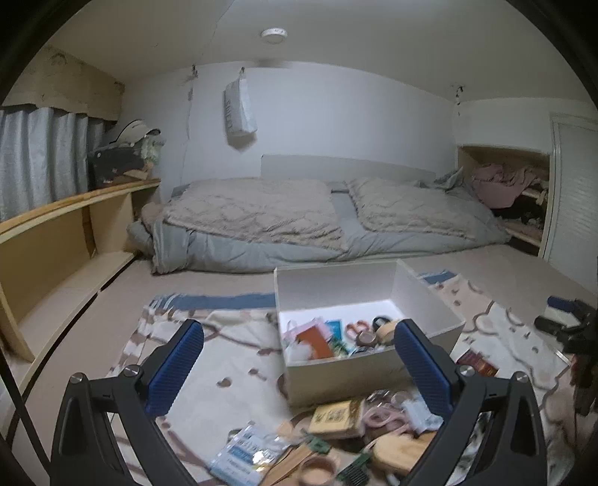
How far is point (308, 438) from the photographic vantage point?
228 millimetres

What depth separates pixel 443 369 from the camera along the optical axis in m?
0.06

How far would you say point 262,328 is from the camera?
48.2cm

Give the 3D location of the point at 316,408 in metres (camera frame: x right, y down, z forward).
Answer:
(0.030, 0.223, 0.282)

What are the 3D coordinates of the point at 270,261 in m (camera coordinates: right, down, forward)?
(-0.089, 0.020, 0.788)

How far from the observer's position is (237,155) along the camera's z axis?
1076mm

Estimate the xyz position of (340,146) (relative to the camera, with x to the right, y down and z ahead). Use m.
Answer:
(0.241, -0.605, 1.149)

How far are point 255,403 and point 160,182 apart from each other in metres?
1.18

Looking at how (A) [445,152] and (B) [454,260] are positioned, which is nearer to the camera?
(B) [454,260]

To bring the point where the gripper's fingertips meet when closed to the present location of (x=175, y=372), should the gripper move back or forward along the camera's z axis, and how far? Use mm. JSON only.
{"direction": "back", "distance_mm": 55}

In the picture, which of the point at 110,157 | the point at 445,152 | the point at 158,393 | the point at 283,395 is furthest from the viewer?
the point at 445,152

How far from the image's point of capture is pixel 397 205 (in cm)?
96.5

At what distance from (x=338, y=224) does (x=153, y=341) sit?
2.468 ft

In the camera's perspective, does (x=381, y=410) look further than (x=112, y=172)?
No

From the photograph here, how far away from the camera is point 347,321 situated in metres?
0.50

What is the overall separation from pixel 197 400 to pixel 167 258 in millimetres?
524

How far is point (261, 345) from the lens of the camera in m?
0.43

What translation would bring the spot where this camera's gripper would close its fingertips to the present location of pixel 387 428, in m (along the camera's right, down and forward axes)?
(0.119, 0.190, 0.090)

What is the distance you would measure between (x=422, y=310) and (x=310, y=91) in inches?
46.01

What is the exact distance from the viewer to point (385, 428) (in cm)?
22.0

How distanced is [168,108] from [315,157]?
2.822 feet

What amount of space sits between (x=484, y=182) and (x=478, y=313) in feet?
3.78

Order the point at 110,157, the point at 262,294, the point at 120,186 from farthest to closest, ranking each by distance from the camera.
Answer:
the point at 110,157 > the point at 120,186 > the point at 262,294

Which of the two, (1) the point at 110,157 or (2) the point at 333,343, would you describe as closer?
(2) the point at 333,343

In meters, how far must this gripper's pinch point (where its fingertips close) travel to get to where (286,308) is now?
0.41

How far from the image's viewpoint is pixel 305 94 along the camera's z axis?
1004 mm

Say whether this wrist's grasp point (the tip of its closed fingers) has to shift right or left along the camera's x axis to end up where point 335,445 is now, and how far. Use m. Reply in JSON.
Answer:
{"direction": "right", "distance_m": 0.052}
